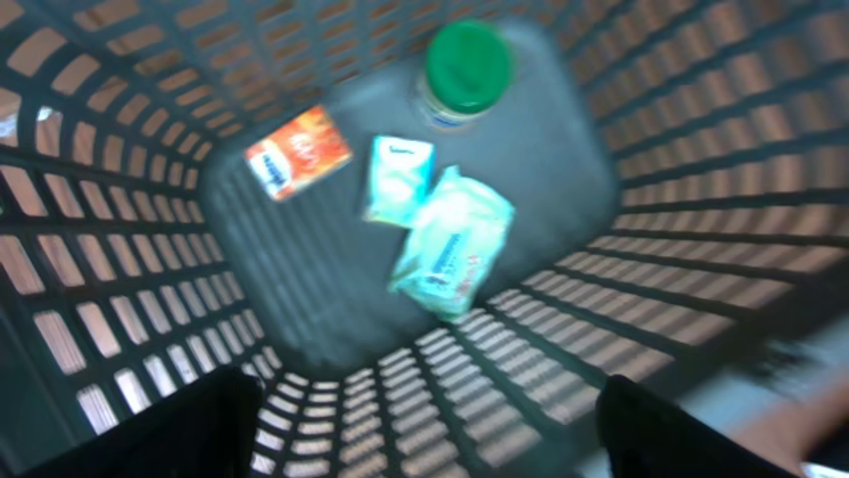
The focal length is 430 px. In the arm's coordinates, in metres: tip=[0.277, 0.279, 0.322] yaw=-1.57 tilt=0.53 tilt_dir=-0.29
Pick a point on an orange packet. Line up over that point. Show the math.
Orange packet: pixel (305, 150)
Where the gripper would land: (370, 292)
Gap right in the image ≈ -0.057 m
Gap up in the image ≈ 0.120 m
Image right, in the arm's axes = (cos(yaw), sin(yaw)) = (cos(-1.57), sin(-1.57)) = (0.001, -1.000)
Image up, in the arm's axes = (-sin(yaw), cos(yaw)) = (1.000, 0.001)
Move = gap right × image right + gap up × image up = -0.057 × (0.001, -1.000) + 0.120 × (1.000, 0.001) = (0.120, 0.057) m
Goal = tip + move = (0.277, 0.279) + (0.120, 0.057) = (0.397, 0.336) m
Length of the move = √(0.120² + 0.057²) = 0.133 m
Lined up before moving (within 0.02 m)? 0.133 ≥ 0.02, so no
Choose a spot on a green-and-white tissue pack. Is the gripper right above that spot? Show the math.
Green-and-white tissue pack: pixel (464, 218)
Where the gripper would land: (370, 292)
Gap right in the image ≈ 0.080 m
Gap up in the image ≈ 0.067 m
Image right, in the arm's axes = (cos(yaw), sin(yaw)) = (cos(-1.57), sin(-1.57)) = (0.001, -1.000)
Image up, in the arm's axes = (-sin(yaw), cos(yaw)) = (1.000, 0.001)
Move = gap right × image right + gap up × image up = 0.080 × (0.001, -1.000) + 0.067 × (1.000, 0.001) = (0.067, -0.080) m
Goal = tip + move = (0.277, 0.279) + (0.067, -0.080) = (0.344, 0.199) m
Length of the move = √(0.067² + (-0.080)²) = 0.104 m
Lined up (within 0.02 m)? 0.104 ≥ 0.02, so no
